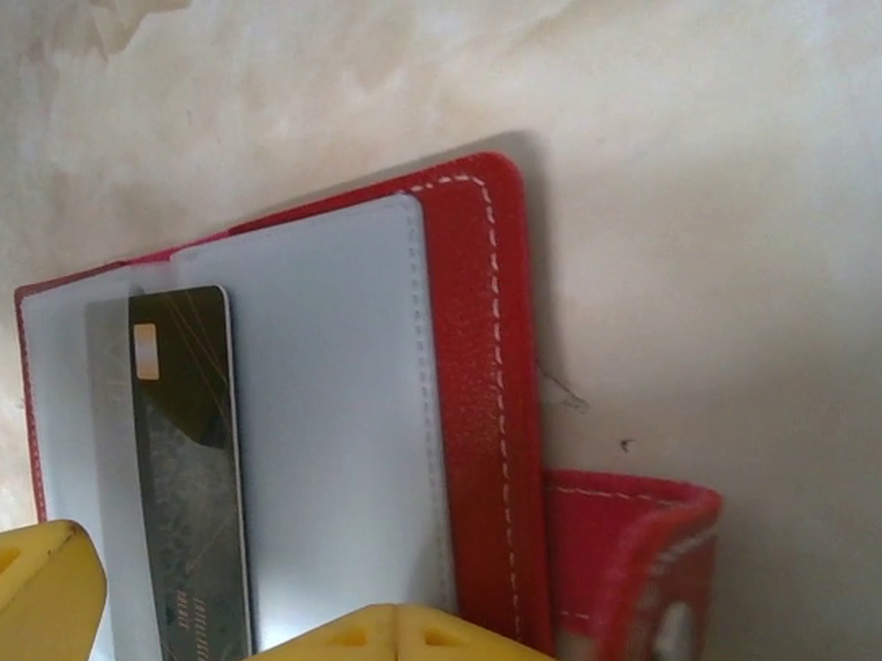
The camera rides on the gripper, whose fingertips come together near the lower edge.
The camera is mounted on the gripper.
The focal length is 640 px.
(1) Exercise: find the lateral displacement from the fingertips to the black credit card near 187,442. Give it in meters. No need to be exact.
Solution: Left: 0.04 meters.
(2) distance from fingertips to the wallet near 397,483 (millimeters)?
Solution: 23 millimeters.
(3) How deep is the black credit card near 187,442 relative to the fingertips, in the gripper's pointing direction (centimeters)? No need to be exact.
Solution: 4 centimeters.
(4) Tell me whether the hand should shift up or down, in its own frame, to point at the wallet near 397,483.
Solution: Up.
